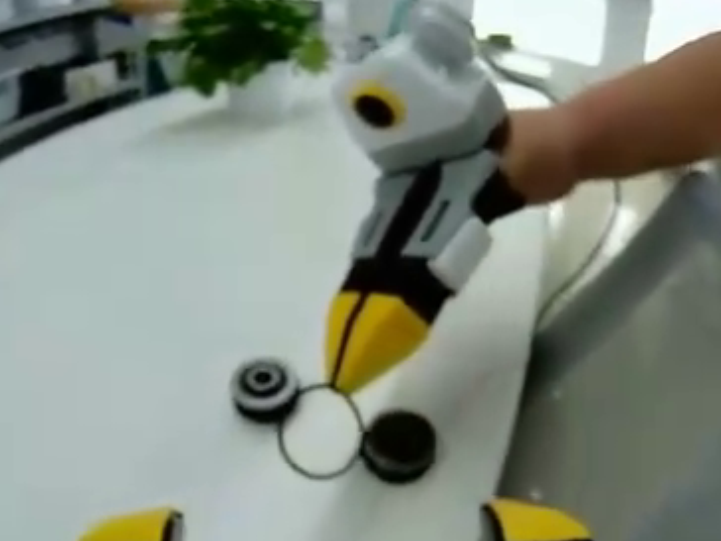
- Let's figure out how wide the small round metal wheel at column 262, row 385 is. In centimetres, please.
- About 4.1 centimetres.
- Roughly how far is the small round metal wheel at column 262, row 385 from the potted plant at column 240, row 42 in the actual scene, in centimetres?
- About 72.5 centimetres.
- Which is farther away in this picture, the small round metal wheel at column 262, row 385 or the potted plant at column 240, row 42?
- The potted plant.
